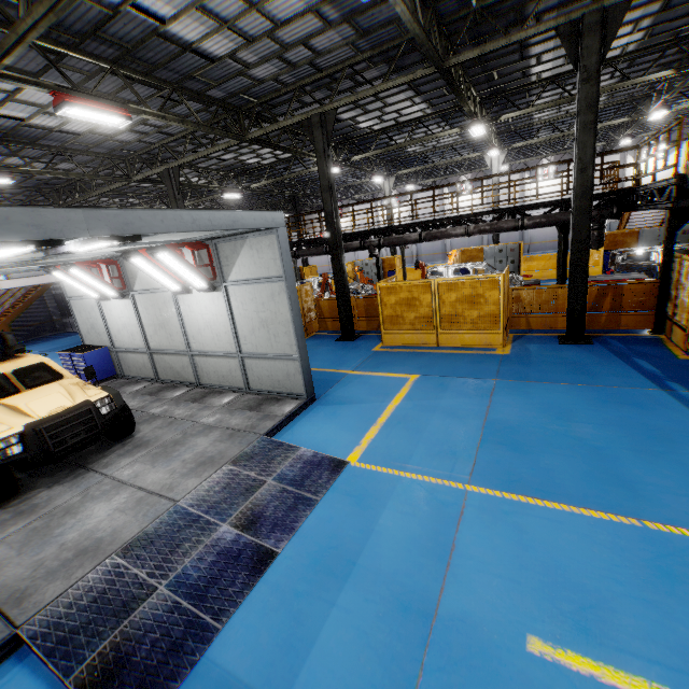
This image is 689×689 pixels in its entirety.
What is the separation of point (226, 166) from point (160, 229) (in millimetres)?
18990

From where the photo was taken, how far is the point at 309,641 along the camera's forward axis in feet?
11.2

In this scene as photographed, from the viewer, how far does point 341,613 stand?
143 inches

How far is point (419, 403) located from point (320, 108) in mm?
10411

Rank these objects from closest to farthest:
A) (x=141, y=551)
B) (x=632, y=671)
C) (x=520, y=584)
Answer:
(x=632, y=671)
(x=520, y=584)
(x=141, y=551)

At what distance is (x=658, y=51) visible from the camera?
44.0ft

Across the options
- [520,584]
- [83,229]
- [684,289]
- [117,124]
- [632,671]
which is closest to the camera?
[632,671]

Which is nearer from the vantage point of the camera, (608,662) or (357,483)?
(608,662)

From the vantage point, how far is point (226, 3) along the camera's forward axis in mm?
7758

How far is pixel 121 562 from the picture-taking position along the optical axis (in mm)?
4441

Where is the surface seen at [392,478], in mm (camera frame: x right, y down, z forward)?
(771, 2157, 5543)

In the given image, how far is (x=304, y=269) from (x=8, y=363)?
895 inches

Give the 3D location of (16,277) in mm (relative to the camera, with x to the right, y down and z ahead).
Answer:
(-15203, -3120, 15977)

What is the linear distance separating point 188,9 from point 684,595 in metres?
12.7

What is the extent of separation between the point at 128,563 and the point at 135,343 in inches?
336

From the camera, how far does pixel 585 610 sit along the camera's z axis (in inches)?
131

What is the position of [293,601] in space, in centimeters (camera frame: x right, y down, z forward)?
(-57, 285, 383)

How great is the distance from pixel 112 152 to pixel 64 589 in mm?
18142

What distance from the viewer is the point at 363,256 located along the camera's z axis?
45188 mm

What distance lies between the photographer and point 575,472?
512cm

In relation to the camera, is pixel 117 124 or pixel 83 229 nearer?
pixel 83 229

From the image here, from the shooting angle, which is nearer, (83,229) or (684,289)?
(83,229)

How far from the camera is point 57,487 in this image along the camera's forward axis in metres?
6.23
